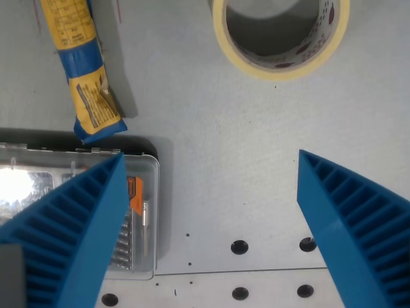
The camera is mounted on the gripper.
> How far off is the grey table at (227, 147) from whoever took this picture (cm)? Round it.
Somewhere near 40cm.
> how far apart pixel (318, 51) and the grey table at (227, 147)
Answer in cm. Round it.
About 12cm apart.
> Can you tell how far pixel (106, 60) is from the camera (cm)? Round it.
Pixel (106, 60) sits about 36cm away.
> Depth comparison between pixel (273, 36) and pixel (56, 291): which is farther?
Pixel (273, 36) is farther.
> Pixel (290, 13): less than 20cm from camera?
No.
